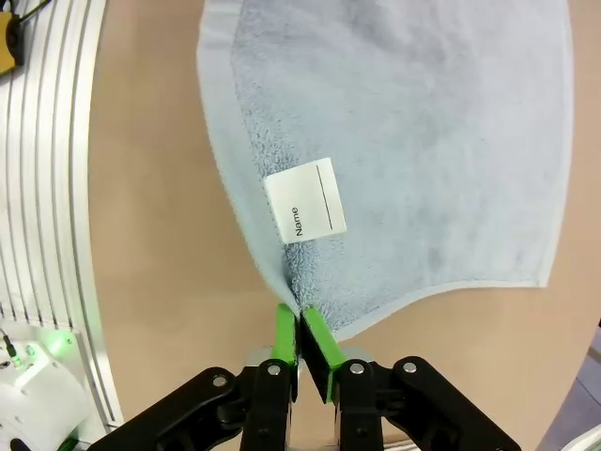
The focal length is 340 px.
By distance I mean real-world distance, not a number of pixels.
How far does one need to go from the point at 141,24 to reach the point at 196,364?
28.1 centimetres

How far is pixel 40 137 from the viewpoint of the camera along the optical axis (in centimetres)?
33.1

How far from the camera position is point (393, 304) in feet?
0.829

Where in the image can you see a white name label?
[306,211]

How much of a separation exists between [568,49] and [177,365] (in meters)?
0.494

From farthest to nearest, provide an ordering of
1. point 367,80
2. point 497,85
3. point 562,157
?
1. point 562,157
2. point 497,85
3. point 367,80

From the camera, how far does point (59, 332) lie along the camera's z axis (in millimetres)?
386

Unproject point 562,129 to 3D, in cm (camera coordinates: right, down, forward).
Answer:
(25.4, -10.1, 25.3)

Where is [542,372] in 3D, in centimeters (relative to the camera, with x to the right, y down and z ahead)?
(30.3, 17.7, 32.7)

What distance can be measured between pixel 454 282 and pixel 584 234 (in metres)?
0.187

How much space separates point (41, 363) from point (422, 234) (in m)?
0.517

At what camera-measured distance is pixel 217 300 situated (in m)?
0.259

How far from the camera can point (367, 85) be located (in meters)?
0.210

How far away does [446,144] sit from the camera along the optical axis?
23.4 centimetres

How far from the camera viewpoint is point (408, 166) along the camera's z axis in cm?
22.8

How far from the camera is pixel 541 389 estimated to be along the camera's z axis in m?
0.337

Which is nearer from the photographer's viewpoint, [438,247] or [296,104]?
[296,104]

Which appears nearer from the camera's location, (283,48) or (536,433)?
(283,48)
